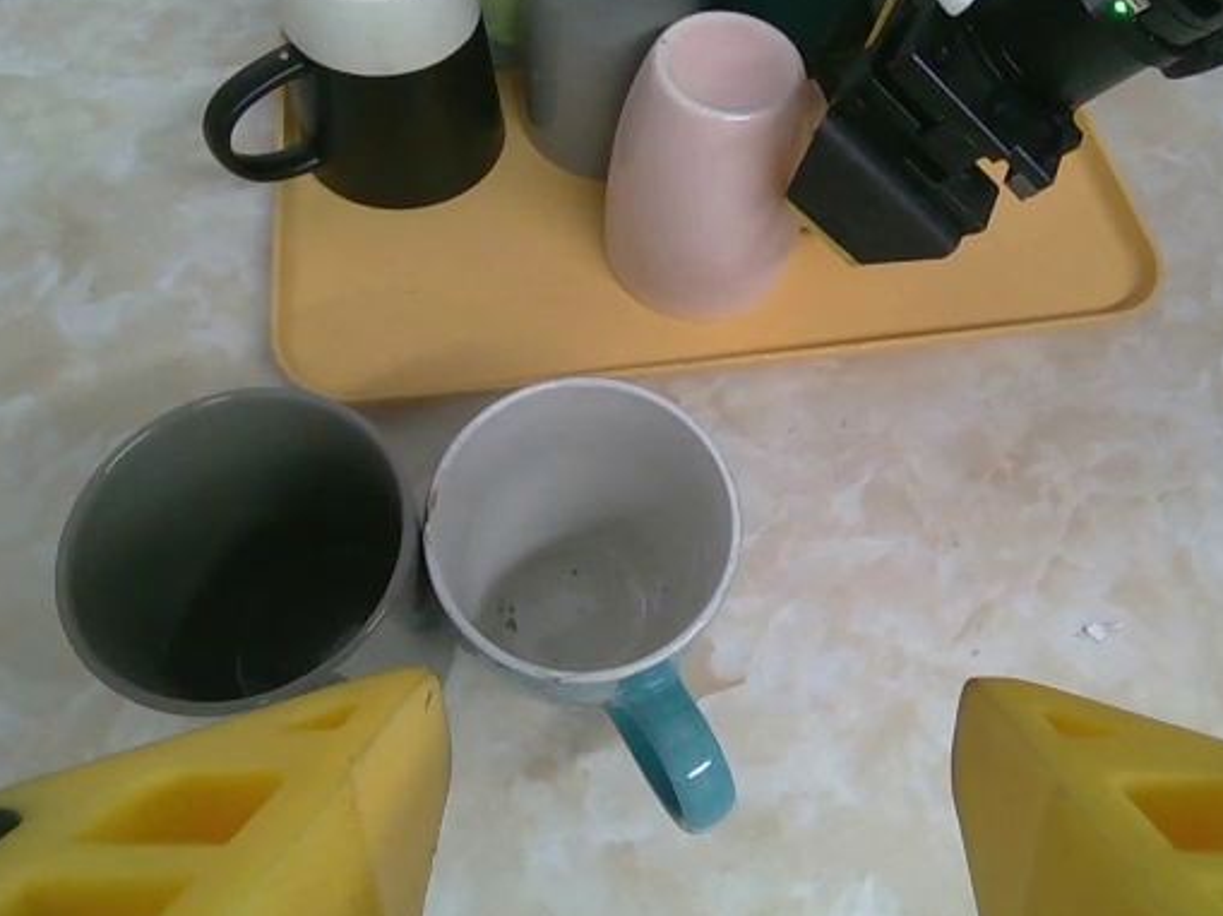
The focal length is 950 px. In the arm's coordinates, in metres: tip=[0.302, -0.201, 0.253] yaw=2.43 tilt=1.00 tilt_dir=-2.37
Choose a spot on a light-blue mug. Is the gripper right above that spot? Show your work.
Light-blue mug: at (580, 530)
Where the gripper would land: (597, 870)
Gap right in the picture ~ -0.013 m
Gap up in the picture ~ 0.101 m
Picture right, in the arm's axes = (cos(yaw), sin(yaw)) = (cos(2.43), sin(2.43)) = (-0.757, 0.653)
Picture up, in the arm's axes = (-sin(yaw), cos(yaw)) = (-0.653, -0.757)
Move = gap right * picture right + gap up * picture up = -0.013 * (-0.757, 0.653) + 0.101 * (-0.653, -0.757) = (-0.056, -0.085) m
Target = tip + move = (0.302, -0.201) + (-0.056, -0.085) = (0.246, -0.286) m
Length of the move = sqrt((-0.056)**2 + (-0.085)**2) = 0.102 m
Lined up (within 0.02 m)? 0.102 >= 0.02, so no
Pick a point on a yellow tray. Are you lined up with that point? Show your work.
Yellow tray: at (474, 294)
Where the gripper would land: (597, 870)
Gap right in the picture ~ -0.063 m
Gap up in the picture ~ 0.210 m
Picture right, in the arm's axes = (cos(yaw), sin(yaw)) = (cos(2.43), sin(2.43)) = (-0.757, 0.653)
Picture up, in the arm's axes = (-sin(yaw), cos(yaw)) = (-0.653, -0.757)
Move = gap right * picture right + gap up * picture up = -0.063 * (-0.757, 0.653) + 0.210 * (-0.653, -0.757) = (-0.089, -0.200) m
Target = tip + move = (0.302, -0.201) + (-0.089, -0.200) = (0.213, -0.401) m
Length of the move = sqrt((-0.089)**2 + (-0.200)**2) = 0.219 m
Lined up (within 0.02 m)? 0.219 >= 0.02, so no
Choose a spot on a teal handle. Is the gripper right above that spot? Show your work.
Teal handle: at (659, 722)
Where the gripper would land: (597, 870)
Gap right in the picture ~ 0.010 m
Gap up in the picture ~ 0.028 m
Picture right, in the arm's axes = (cos(yaw), sin(yaw)) = (cos(2.43), sin(2.43)) = (-0.757, 0.653)
Picture up, in the arm's axes = (-sin(yaw), cos(yaw)) = (-0.653, -0.757)
Move = gap right * picture right + gap up * picture up = 0.010 * (-0.757, 0.653) + 0.028 * (-0.653, -0.757) = (-0.026, -0.015) m
Target = tip + move = (0.302, -0.201) + (-0.026, -0.015) = (0.276, -0.216) m
Length of the move = sqrt((-0.026)**2 + (-0.015)**2) = 0.030 m
Lined up (within 0.02 m)? 0.030 >= 0.02, so no
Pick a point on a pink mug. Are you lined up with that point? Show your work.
Pink mug: at (719, 116)
Where the gripper would land: (597, 870)
Gap right in the picture ~ 0.023 m
Gap up in the picture ~ 0.218 m
Picture right, in the arm's axes = (cos(yaw), sin(yaw)) = (cos(2.43), sin(2.43)) = (-0.757, 0.653)
Picture up, in the arm's axes = (-sin(yaw), cos(yaw)) = (-0.653, -0.757)
Move = gap right * picture right + gap up * picture up = 0.023 * (-0.757, 0.653) + 0.218 * (-0.653, -0.757) = (-0.160, -0.150) m
Target = tip + move = (0.302, -0.201) + (-0.160, -0.150) = (0.142, -0.351) m
Length of the move = sqrt((-0.160)**2 + (-0.150)**2) = 0.219 m
Lined up (within 0.02 m)? 0.219 >= 0.02, so no
